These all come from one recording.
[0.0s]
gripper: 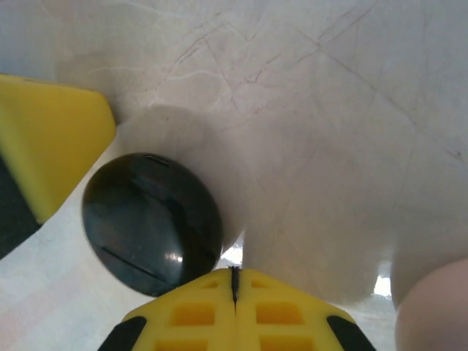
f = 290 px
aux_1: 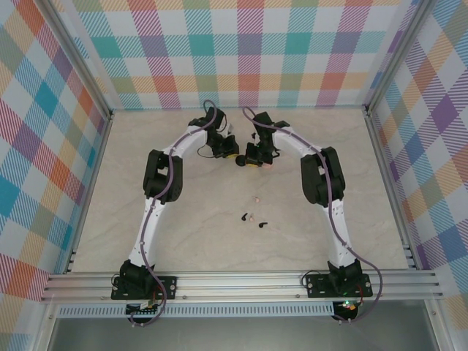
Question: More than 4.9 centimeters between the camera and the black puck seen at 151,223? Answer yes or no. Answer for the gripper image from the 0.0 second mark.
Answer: Yes.

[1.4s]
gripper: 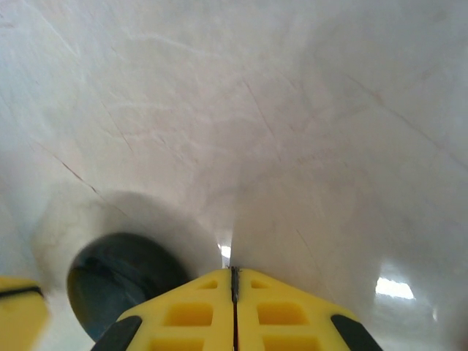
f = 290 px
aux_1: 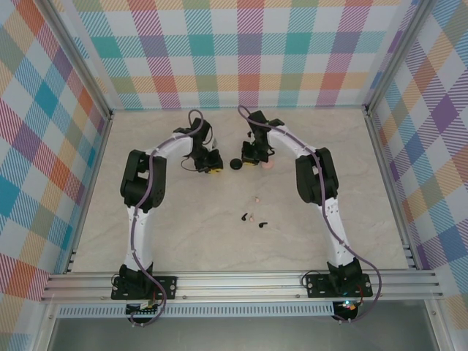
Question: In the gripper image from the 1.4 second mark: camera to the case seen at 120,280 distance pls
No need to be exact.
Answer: 9 centimeters.

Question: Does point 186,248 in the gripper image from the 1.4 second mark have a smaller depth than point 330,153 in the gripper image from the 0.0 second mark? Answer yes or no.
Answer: No.

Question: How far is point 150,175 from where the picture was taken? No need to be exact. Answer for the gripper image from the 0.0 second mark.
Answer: 8 centimeters.

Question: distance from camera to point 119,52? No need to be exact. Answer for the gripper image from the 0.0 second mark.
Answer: 9 centimeters.

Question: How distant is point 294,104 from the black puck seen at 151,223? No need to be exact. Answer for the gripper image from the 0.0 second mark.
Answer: 5 centimeters.

